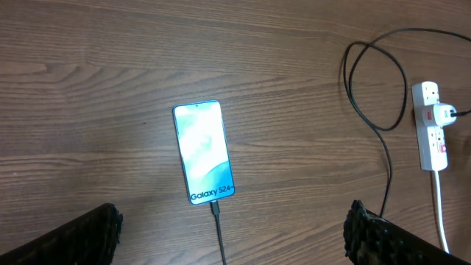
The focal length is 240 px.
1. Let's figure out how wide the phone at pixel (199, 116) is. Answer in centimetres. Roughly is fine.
I'd estimate 7 centimetres.
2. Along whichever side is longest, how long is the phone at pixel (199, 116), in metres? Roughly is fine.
Best guess, 0.16 metres.
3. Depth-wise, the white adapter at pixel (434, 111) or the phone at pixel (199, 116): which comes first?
Closer: the phone
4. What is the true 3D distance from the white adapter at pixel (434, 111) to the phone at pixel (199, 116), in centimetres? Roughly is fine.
Close to 51 centimetres.
